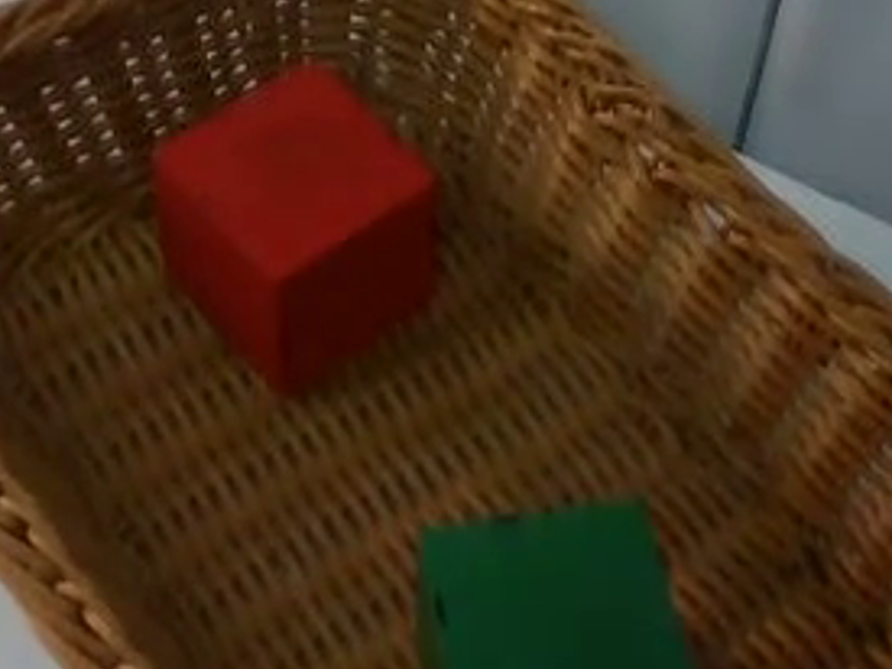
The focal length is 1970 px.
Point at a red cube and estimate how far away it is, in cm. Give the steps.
Position in the image: (300, 215)
Opposite edges: (221, 114), (382, 334)
Span in pixels = √((382 − 221)² + (334 − 114)²) = 273 px
Actual span ≈ 6.7 cm
Distance from the camera = focal length × actual span ÷ span in pixels = 1970 × 6.7 ÷ 273 = 48.3 cm
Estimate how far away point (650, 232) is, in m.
0.48
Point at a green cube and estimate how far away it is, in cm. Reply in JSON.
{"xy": [549, 638], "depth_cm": 39.8}
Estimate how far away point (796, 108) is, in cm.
56.8
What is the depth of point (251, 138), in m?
0.47
